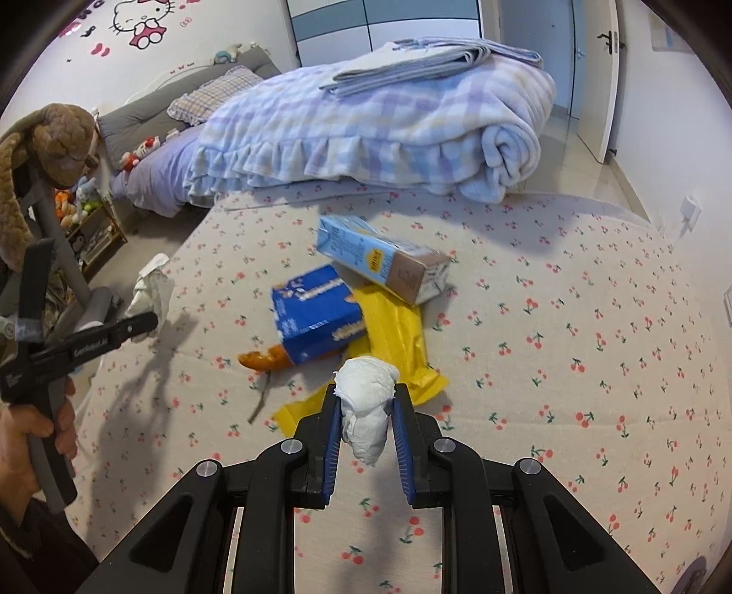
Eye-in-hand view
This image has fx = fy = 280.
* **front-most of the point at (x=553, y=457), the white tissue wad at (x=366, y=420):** the white tissue wad at (x=366, y=420)
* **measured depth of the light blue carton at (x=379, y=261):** 9 inches
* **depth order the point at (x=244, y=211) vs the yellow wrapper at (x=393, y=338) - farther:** the point at (x=244, y=211)
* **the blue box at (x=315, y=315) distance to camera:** 7 inches
